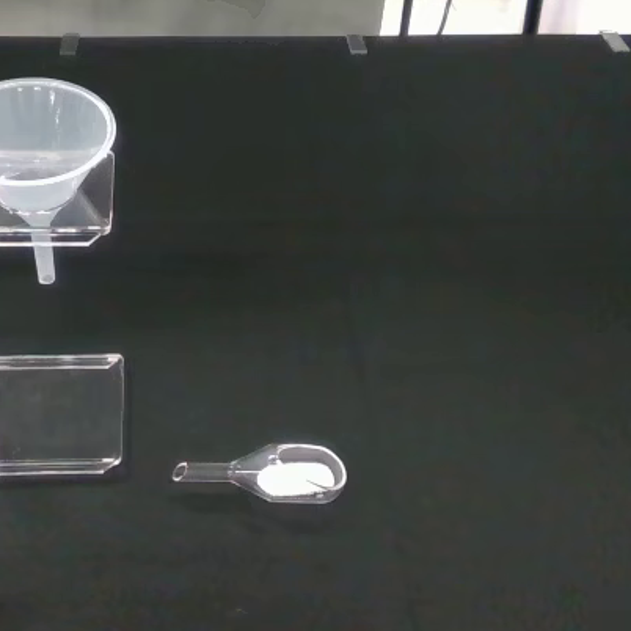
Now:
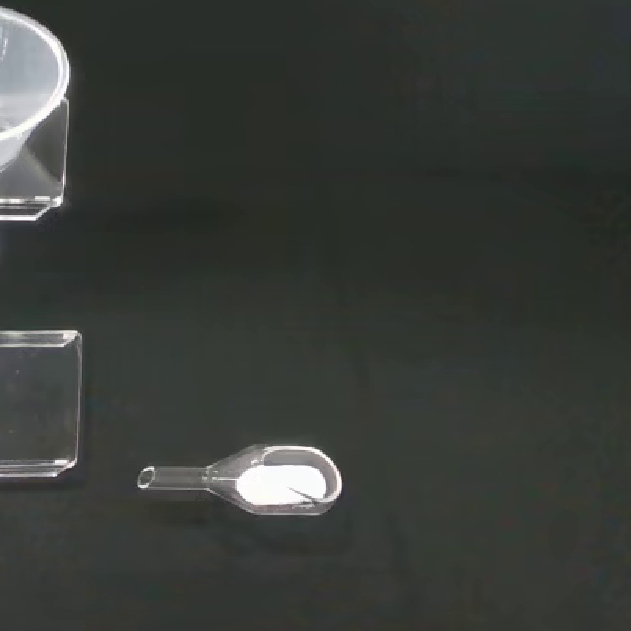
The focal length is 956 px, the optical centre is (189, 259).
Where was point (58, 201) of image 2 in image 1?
[107, 230]
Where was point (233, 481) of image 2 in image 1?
[254, 473]
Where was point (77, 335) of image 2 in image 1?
[120, 358]
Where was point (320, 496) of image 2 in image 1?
[330, 486]
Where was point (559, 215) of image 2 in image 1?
[544, 255]
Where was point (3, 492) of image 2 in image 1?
[60, 485]
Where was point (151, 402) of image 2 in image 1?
[184, 413]
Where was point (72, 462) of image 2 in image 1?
[117, 460]
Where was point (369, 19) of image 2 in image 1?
[376, 89]
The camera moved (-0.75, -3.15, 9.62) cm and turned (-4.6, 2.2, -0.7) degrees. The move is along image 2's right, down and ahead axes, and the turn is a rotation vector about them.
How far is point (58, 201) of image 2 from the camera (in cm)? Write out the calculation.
In image 1: (107, 230)
Lens distortion: small
Without the rotation = (107, 230) rotated by (4.6, -2.2, 0.7) degrees = (70, 151)
Parallax in y = 151 - 201 = -50 px
Pixels from centre = 151 - 259 = -108 px
Depth = (focal length * move down - pixels from centre * move ahead) / parallax = (956 * (-3.15) - (-108) * 9.62) / (-50) = (-3011.4 - (-1038.96)) / (-50) = -1972.44 / (-50) = 39.4 cm
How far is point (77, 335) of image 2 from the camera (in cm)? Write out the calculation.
In image 1: (120, 358)
Lens distortion: small
Without the rotation = (120, 358) rotated by (4.6, -2.2, 0.7) degrees = (83, 280)
Parallax in y = 280 - 335 = -55 px
Pixels from centre = 280 - 259 = 21 px
Depth = (focal length * move down - pixels from centre * move ahead) / parallax = (956 * (-3.15) - 21 * 9.62) / (-55) = (-3011.4 - 202.02) / (-55) = -3213.42 / (-55) = 58.4 cm
